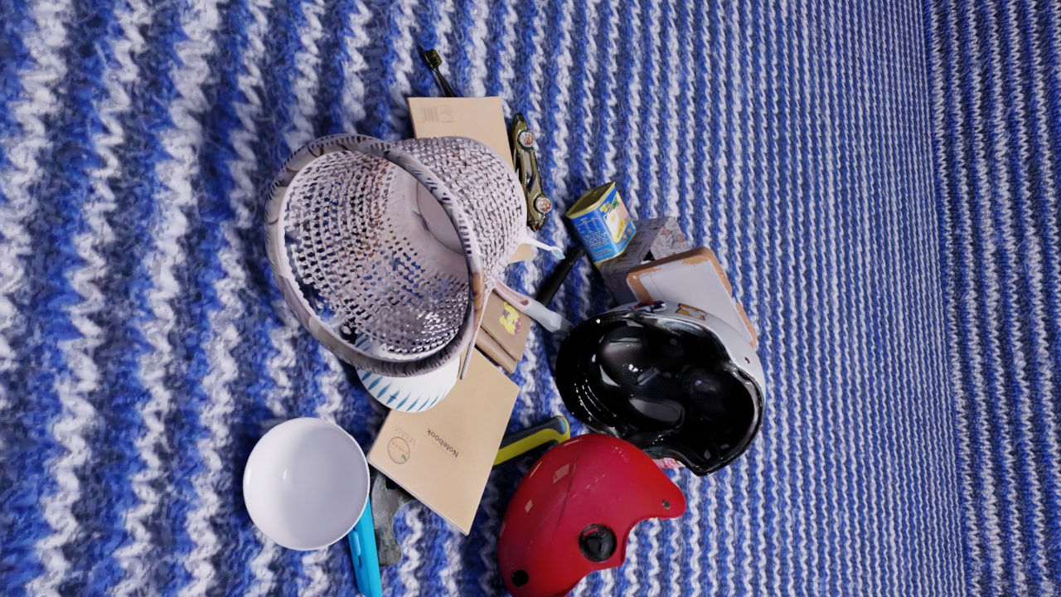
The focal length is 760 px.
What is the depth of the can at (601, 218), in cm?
110.2
